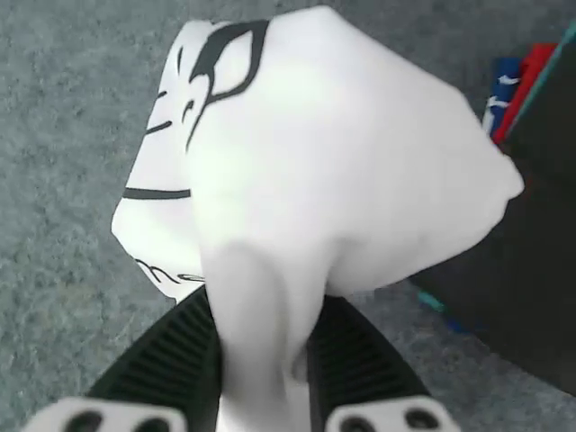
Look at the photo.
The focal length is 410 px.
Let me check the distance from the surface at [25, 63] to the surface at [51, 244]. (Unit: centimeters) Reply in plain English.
The estimated distance from the surface at [51, 244] to the surface at [25, 63] is 14 cm.

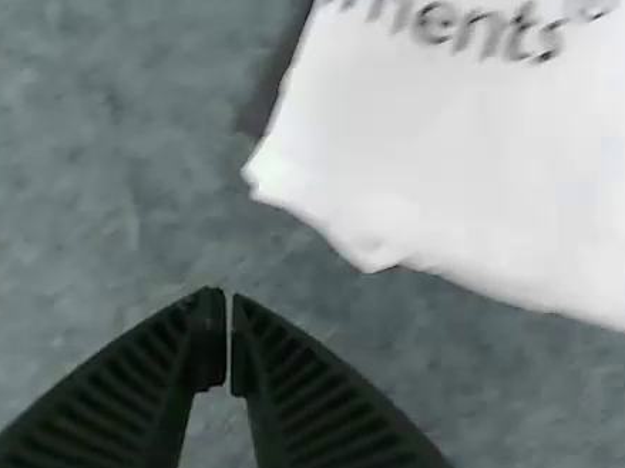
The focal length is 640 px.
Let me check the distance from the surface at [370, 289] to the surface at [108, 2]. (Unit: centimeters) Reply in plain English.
The estimated distance from the surface at [108, 2] to the surface at [370, 289] is 16 cm.

